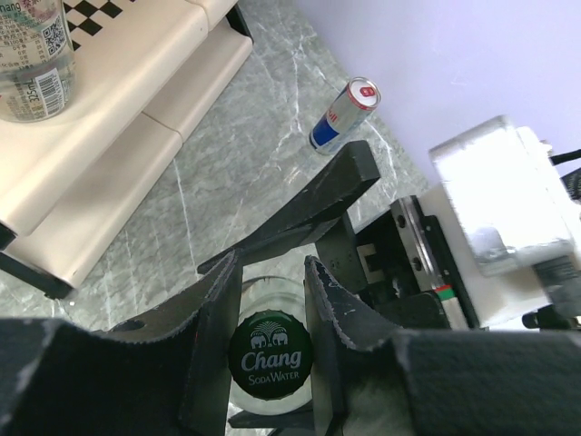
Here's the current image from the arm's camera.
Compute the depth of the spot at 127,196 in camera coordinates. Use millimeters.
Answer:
425 mm
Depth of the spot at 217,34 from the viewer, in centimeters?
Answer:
56.6 cm
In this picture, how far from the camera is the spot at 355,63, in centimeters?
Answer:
70.6 cm
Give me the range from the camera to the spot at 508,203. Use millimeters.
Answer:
96 mm
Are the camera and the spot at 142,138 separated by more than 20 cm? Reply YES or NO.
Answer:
YES
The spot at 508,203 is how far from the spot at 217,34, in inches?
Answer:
22.9 in
